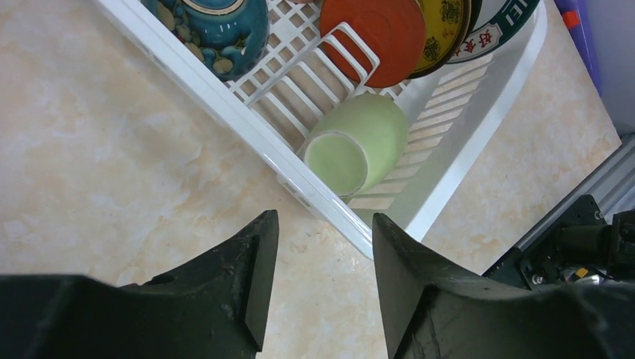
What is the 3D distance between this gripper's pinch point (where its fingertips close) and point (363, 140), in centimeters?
11.3

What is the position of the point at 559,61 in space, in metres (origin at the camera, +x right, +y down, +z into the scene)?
(0.402, -0.200, 0.542)

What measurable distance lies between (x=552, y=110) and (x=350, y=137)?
457mm

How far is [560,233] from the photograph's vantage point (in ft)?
1.543

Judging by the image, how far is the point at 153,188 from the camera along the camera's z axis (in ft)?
1.012

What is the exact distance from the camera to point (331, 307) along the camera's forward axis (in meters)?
0.357

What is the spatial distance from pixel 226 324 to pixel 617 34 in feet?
2.577

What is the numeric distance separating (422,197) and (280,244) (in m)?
0.166

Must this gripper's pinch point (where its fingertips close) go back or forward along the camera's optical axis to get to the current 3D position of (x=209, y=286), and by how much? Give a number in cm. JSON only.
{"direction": "back", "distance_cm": 8.1}

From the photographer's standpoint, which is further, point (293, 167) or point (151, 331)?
point (293, 167)

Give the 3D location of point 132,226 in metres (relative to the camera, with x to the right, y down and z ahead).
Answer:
(-0.177, 0.043, 0.299)

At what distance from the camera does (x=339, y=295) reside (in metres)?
0.362

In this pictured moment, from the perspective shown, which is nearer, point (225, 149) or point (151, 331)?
point (151, 331)

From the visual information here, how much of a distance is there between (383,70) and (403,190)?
15.2 centimetres

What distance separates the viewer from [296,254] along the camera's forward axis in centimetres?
35.0

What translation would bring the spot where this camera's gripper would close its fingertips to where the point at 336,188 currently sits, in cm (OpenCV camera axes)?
(1.1, -1.2, 11.5)

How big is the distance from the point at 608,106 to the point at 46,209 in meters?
0.880

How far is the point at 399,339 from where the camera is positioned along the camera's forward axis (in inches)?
3.69

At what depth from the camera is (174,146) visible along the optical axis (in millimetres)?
319

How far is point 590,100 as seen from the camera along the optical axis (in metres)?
0.559

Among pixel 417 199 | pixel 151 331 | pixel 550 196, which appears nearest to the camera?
pixel 151 331

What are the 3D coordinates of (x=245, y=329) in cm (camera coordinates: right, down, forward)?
(-2.2, 4.3, 9.1)

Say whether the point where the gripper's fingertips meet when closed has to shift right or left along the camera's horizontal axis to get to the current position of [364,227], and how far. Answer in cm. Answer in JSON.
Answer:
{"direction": "right", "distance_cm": 2.8}

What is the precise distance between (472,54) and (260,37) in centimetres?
22.6

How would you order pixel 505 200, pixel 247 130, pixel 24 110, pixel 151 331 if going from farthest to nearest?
1. pixel 505 200
2. pixel 24 110
3. pixel 247 130
4. pixel 151 331

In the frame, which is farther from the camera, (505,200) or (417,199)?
(505,200)

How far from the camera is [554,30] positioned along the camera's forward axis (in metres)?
0.547
